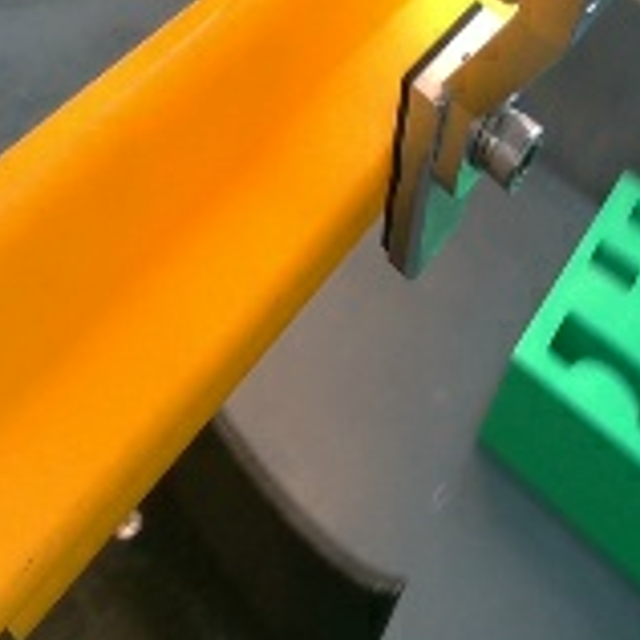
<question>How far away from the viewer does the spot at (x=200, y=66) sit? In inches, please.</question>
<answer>It's 4.1 inches away.</answer>
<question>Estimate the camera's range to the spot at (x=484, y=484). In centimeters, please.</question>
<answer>Maybe 33.9 centimeters.</answer>
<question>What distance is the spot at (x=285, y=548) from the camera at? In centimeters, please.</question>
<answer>Roughly 23.0 centimeters.</answer>
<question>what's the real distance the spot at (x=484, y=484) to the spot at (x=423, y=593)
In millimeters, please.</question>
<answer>Roughly 67 millimeters in a straight line.</answer>
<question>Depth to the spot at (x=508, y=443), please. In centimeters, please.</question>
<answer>Roughly 34.3 centimeters.</answer>
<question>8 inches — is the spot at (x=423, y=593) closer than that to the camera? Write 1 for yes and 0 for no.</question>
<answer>0</answer>
